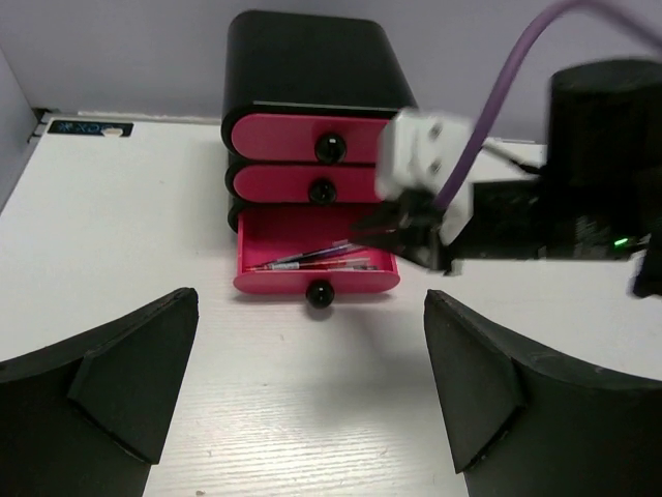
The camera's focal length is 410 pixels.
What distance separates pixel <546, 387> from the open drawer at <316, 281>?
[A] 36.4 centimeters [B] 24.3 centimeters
[A]
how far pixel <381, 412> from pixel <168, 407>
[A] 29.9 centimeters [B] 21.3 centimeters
[A]
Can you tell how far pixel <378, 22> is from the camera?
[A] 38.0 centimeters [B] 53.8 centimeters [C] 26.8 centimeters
[B]
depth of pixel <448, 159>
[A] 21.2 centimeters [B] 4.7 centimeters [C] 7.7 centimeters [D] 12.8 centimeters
[A]
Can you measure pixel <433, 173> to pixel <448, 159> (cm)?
1.1 centimeters.
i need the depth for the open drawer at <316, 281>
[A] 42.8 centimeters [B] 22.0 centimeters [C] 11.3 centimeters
[A]
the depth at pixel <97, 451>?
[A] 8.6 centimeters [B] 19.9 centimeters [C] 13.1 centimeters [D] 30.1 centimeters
[A]
